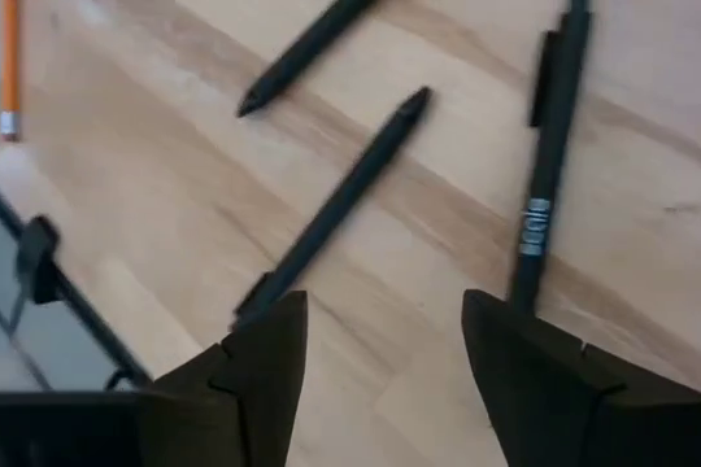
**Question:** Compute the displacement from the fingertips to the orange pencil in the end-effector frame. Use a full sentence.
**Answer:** To touch the orange pencil, the robot must shift its gripper 235 millimeters left, 38 millimeters up and 196 millimeters forward.

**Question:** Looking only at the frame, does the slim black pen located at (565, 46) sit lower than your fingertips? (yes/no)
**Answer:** No.

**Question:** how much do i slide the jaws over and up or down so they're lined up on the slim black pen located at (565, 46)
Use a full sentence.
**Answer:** Lining the jaws up with the slim black pen located at (565, 46) requires a translation of 58 millimeters right and 65 millimeters up.

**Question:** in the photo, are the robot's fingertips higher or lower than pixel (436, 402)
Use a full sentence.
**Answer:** The robot's fingertips are higher in the photo.

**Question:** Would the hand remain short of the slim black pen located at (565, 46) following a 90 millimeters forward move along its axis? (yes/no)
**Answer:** no

